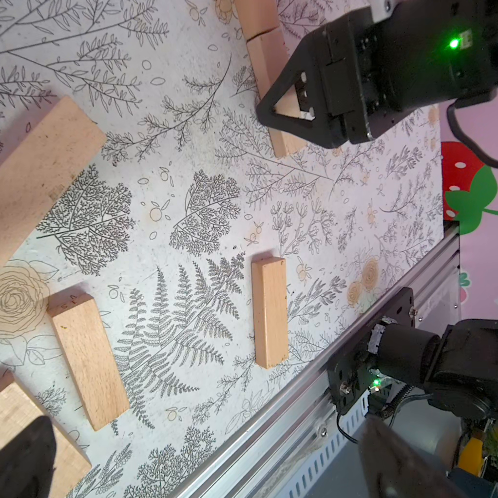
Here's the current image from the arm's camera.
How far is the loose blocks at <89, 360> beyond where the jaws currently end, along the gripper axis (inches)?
About 3.1 inches, forward only.
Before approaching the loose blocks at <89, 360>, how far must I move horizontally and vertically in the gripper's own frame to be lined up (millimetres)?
Go 71 millimetres left and 56 millimetres down.
